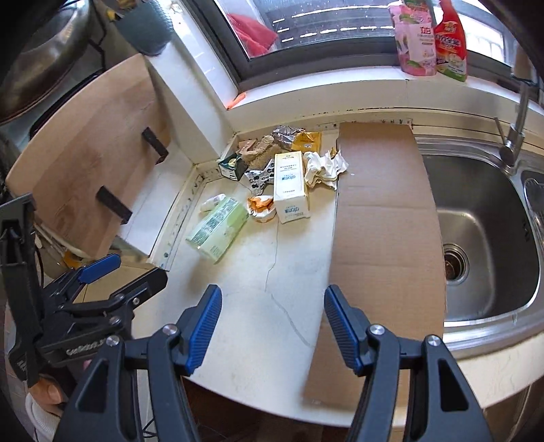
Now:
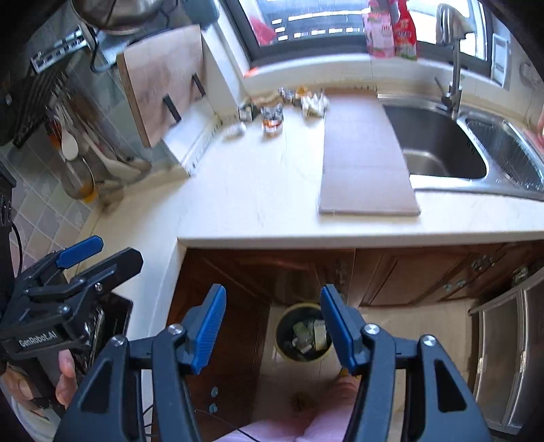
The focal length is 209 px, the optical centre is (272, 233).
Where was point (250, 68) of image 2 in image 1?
[237, 93]
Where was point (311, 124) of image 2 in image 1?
[318, 202]
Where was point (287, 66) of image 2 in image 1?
[284, 91]
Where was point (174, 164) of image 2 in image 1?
[143, 256]
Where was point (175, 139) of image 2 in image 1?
[136, 229]
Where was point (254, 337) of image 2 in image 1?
hidden
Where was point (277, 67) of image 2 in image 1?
[271, 92]
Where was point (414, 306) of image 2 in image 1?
hidden
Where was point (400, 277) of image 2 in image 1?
hidden
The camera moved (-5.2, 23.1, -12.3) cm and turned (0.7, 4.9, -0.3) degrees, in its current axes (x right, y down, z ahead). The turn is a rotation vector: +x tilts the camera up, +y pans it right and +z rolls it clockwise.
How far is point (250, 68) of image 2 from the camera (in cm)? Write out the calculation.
Same point in image 1: (237, 93)
Lens distortion: too large to triangulate
Depth: about 60.4 cm
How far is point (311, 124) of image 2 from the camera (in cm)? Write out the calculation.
Same point in image 1: (318, 202)
Lens distortion: too large to triangulate
Depth: about 46.6 cm
